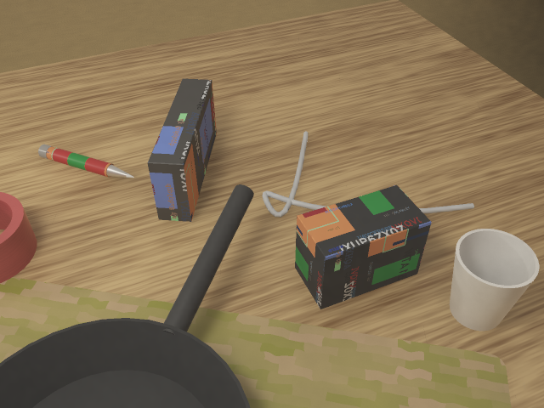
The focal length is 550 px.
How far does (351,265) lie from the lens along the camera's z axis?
0.518m

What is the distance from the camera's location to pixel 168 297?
1.830ft

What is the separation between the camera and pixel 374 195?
1.818 feet

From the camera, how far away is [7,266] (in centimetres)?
56.6

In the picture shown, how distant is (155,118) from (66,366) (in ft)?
1.363

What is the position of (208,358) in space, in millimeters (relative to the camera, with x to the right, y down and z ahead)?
(-53, 130, 460)

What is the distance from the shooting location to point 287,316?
54.0cm

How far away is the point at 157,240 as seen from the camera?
24.28 inches

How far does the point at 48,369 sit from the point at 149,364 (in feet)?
0.277

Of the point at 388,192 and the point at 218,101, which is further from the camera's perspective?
the point at 218,101

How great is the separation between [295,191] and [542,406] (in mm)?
342

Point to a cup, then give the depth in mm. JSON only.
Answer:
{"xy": [492, 266], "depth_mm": 536}

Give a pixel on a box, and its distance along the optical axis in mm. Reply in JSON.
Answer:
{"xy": [184, 150], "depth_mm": 598}

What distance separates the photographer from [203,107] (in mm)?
668

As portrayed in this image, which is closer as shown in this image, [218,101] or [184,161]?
[184,161]

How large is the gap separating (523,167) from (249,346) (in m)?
0.439

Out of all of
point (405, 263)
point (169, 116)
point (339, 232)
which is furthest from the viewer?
point (169, 116)

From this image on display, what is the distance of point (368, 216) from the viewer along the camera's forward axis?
1.744ft

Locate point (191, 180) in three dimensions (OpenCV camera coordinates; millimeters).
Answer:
(-92, -27, 626)

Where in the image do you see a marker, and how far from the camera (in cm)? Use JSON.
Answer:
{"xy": [81, 161], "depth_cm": 69.8}
